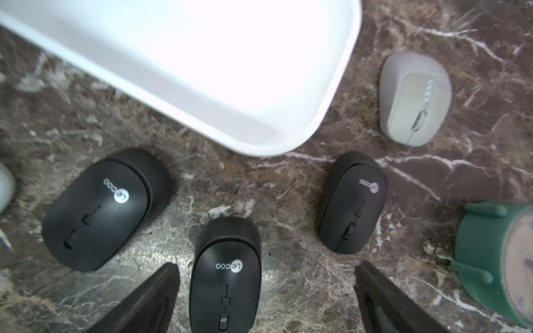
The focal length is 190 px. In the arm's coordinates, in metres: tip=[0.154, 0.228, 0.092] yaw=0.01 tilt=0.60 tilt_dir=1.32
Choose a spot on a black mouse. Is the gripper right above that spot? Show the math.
Black mouse: pixel (226, 273)
Going straight down, the gripper lands at: (252, 240)
Error right in the picture ≈ -0.020 m
Error up in the picture ≈ -0.022 m
Picture right, in the arm's axes = (cos(yaw), sin(yaw)) = (cos(0.01), sin(0.01)) = (1.000, 0.010)
Picture up, in the arm's axes = (-sin(yaw), cos(yaw)) = (-0.010, 1.000)
Move = error right · picture right + error up · picture up = -0.020 · (1.000, 0.010) + (-0.022) · (-0.010, 1.000) = (-0.020, -0.022) m
Target = tip + move = (0.154, 0.228) + (-0.020, -0.022) = (0.134, 0.206) m
Distance to move = √((-0.020)² + (-0.022)²) = 0.030 m
Lined up (within 0.02 m)? 0.030 ≥ 0.02, so no
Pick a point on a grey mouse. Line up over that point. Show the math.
Grey mouse: pixel (414, 97)
Going straight down, the gripper lands at: (252, 240)
Error right in the picture ≈ 0.163 m
Error up in the picture ≈ 0.127 m
Picture right, in the arm's axes = (cos(yaw), sin(yaw)) = (cos(0.01), sin(0.01)) = (1.000, 0.010)
Picture up, in the arm's axes = (-sin(yaw), cos(yaw)) = (-0.010, 1.000)
Move = error right · picture right + error up · picture up = 0.163 · (1.000, 0.010) + 0.127 · (-0.010, 1.000) = (0.162, 0.129) m
Target = tip + move = (0.154, 0.228) + (0.162, 0.129) = (0.316, 0.357) m
Distance to move = √(0.162² + 0.129²) = 0.207 m
Lined up to begin with (within 0.02 m)? 0.207 ≥ 0.02, so no
